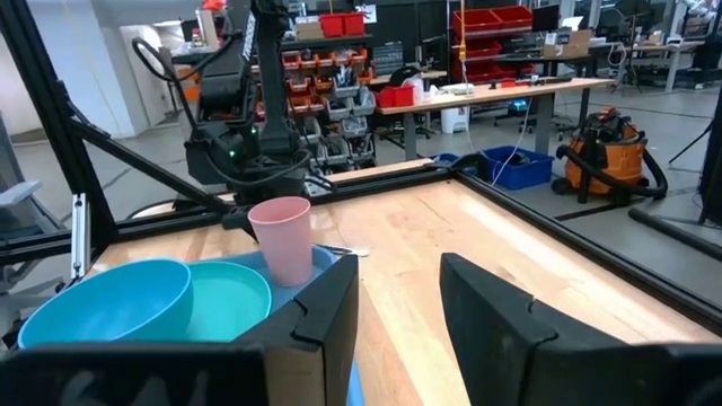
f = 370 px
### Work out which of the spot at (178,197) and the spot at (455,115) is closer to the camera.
spot at (178,197)

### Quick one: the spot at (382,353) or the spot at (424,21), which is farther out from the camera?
spot at (424,21)

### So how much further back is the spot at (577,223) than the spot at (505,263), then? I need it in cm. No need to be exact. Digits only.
169

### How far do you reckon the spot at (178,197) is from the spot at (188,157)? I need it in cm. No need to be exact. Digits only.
34

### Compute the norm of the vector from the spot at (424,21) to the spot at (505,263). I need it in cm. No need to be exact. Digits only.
402

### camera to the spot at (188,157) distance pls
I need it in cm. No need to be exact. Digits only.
46

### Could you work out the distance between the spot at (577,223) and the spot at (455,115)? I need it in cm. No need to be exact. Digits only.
198

